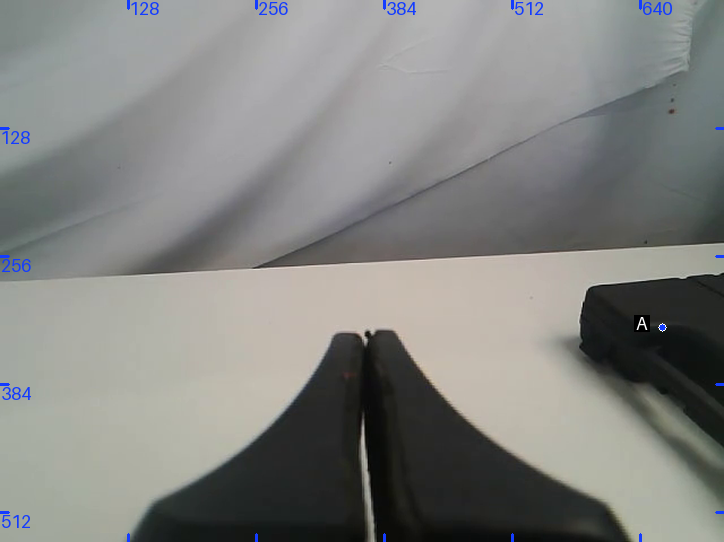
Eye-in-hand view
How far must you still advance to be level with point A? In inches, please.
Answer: 12.2
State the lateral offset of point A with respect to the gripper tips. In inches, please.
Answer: 9.7 right
